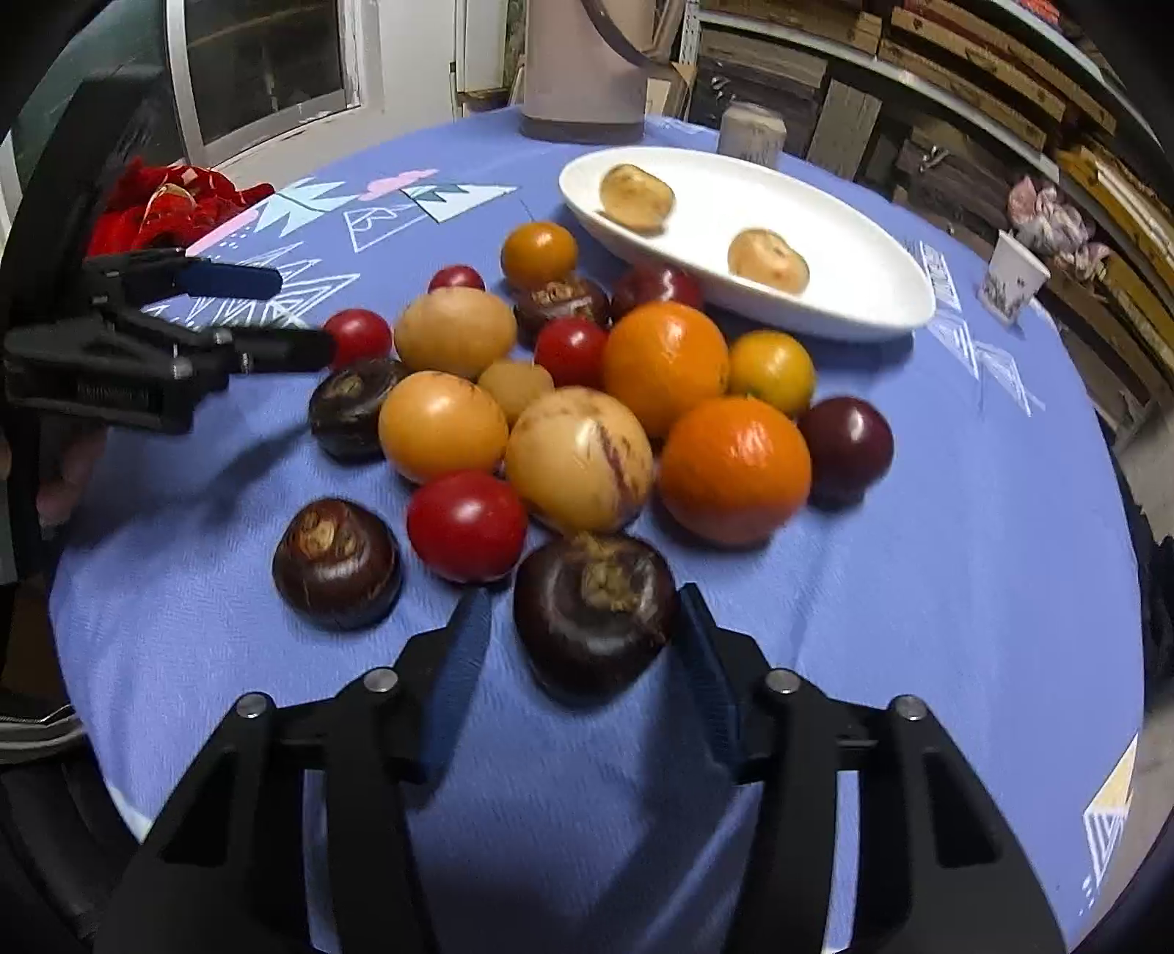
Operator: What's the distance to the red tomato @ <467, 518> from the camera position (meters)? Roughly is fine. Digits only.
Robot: 0.11
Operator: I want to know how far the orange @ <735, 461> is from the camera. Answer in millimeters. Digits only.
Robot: 114
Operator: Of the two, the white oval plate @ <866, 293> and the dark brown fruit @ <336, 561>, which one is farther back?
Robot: white oval plate
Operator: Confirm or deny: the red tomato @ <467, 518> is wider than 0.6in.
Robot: yes
